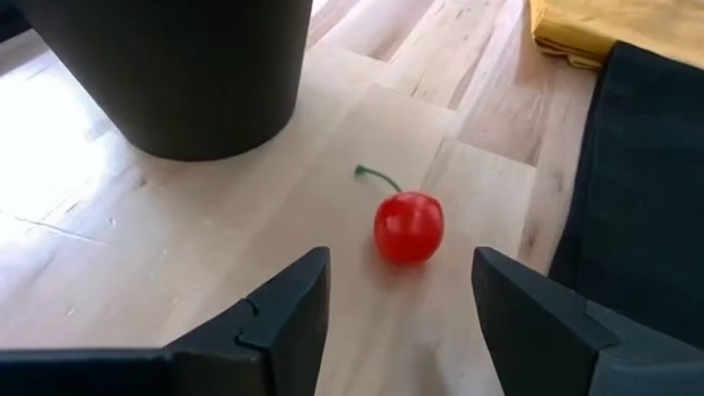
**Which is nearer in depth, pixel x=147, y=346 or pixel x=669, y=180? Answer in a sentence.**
Comparing pixel x=147, y=346 and pixel x=669, y=180, the smaller distance from the camera belongs to pixel x=147, y=346.

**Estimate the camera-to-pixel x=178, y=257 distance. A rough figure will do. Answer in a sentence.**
Pixel x=178, y=257 has a depth from the camera of 14 cm.

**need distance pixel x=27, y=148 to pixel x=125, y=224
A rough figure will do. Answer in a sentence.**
Going straight from pixel x=27, y=148 to pixel x=125, y=224 covers 6 cm.

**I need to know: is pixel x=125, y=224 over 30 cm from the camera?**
no

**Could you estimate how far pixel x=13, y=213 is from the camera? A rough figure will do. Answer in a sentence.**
Relative to the camera, pixel x=13, y=213 sits at a depth of 15 cm.

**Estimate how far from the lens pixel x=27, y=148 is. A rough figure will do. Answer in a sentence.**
Seen from the camera, pixel x=27, y=148 lies at a depth of 17 cm.

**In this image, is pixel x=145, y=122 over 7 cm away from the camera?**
yes

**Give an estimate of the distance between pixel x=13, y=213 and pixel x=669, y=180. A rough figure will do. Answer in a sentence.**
Measured in 3D, the distance from pixel x=13, y=213 to pixel x=669, y=180 is 26 cm.

